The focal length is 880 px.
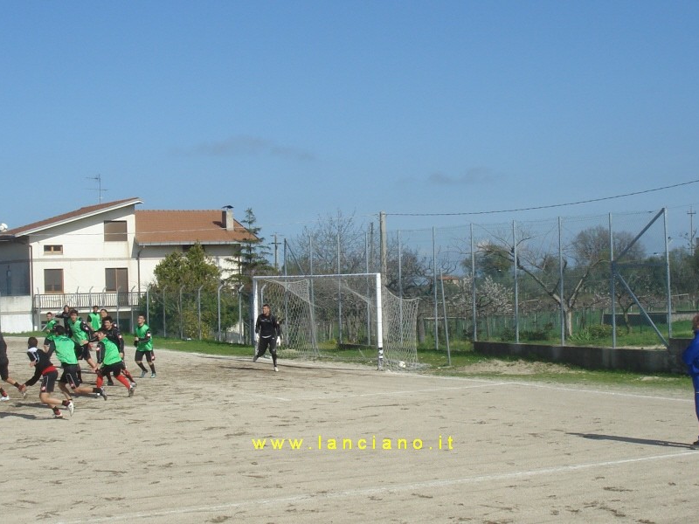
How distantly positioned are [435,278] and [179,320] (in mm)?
17550

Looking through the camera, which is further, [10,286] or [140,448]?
[10,286]

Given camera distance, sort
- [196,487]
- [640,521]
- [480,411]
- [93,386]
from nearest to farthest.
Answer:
1. [640,521]
2. [196,487]
3. [480,411]
4. [93,386]

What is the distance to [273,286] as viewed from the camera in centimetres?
3065

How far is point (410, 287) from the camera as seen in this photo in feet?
97.7

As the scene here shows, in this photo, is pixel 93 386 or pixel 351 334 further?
pixel 351 334

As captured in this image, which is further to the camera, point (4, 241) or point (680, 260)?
point (4, 241)

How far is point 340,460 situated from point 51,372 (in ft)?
22.9

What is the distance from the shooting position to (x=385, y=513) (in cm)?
829

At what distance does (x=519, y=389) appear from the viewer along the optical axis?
18861mm

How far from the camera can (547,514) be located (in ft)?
26.8

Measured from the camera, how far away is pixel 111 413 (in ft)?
52.5

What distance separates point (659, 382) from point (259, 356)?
10.9m

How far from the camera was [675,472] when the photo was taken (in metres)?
9.95

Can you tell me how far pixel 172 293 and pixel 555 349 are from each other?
23.4m

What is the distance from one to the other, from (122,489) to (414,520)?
3454mm

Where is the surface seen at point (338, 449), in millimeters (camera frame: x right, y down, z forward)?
(-148, 2529, 11851)

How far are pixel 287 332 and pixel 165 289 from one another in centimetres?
1583

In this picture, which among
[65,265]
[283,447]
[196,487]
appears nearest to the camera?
[196,487]

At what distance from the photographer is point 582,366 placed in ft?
76.4

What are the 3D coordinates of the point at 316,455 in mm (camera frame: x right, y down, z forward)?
(-427, 2518, 11424)

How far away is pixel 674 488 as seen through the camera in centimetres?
914

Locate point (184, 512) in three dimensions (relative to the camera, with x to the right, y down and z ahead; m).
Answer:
(-1.59, 2.42, 8.47)
